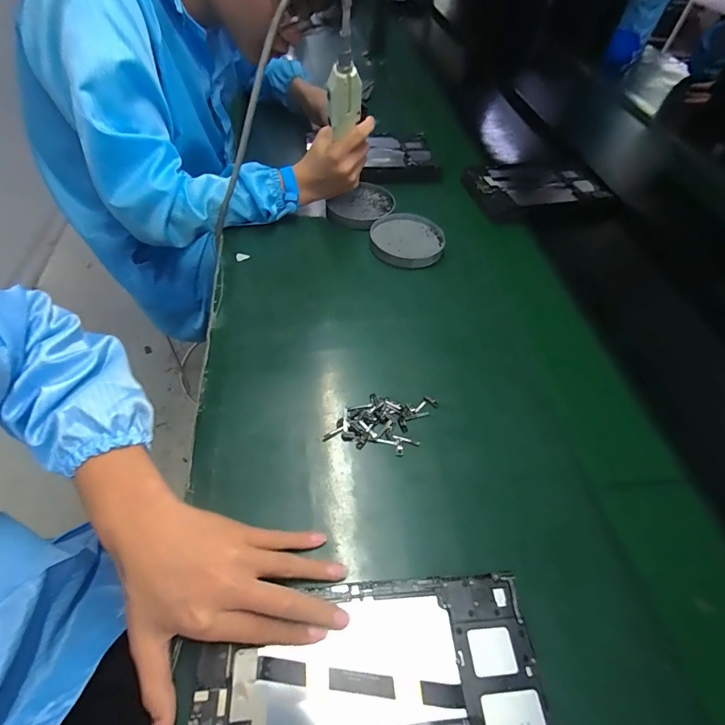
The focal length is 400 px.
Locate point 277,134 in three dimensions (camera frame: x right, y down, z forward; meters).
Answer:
(-0.204, -0.547, 0.958)

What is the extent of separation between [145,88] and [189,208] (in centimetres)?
15.1

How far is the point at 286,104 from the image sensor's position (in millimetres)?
901

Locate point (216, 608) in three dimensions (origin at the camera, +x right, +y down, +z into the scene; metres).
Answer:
(-0.098, 0.166, 0.269)

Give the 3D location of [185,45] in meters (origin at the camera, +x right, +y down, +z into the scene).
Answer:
(-0.273, -0.489, 0.616)

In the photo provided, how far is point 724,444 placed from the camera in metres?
0.544

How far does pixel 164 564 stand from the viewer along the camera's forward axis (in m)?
0.281

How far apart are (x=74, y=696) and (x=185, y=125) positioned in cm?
69.9

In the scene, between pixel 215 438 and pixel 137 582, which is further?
pixel 215 438

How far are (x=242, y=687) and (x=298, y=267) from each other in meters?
0.484

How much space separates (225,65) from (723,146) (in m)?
1.101

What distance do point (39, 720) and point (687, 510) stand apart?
56.9 centimetres

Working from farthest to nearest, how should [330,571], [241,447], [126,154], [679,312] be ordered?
[679,312] > [126,154] > [241,447] > [330,571]

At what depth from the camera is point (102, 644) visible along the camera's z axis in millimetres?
329

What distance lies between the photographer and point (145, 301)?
0.787 m

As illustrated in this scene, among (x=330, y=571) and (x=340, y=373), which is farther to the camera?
(x=340, y=373)

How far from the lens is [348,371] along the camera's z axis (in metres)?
0.462

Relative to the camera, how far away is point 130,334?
1.444 m

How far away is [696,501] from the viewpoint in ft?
1.322

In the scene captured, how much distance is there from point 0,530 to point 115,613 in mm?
124

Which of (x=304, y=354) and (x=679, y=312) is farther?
(x=679, y=312)

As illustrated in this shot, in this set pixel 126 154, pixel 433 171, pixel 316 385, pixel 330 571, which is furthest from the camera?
pixel 433 171

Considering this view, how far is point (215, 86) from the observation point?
2.302 ft
